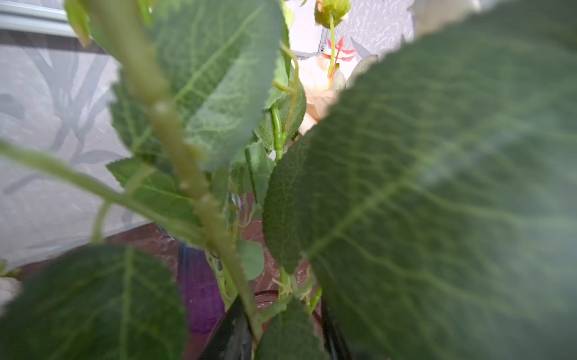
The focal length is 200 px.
Input: Is the spot at (89, 109) in front of the spot at (321, 320), as seen from the camera? Yes or no?
Output: no
Input: Distance, the spot at (56, 137) to the spot at (388, 17)? I need it in cm. Just the number.
Output: 77.6
Input: What distance separates the spot at (321, 320) from the spot at (264, 337)? I need it in cm. Just the number.
Output: 2.2
Input: So which is further, the spot at (84, 215) or the spot at (346, 28)?
Output: spot at (346, 28)
Input: How much distance separates the camera from the spot at (264, 337)? I need it in cm. Just the number.
Output: 7.4
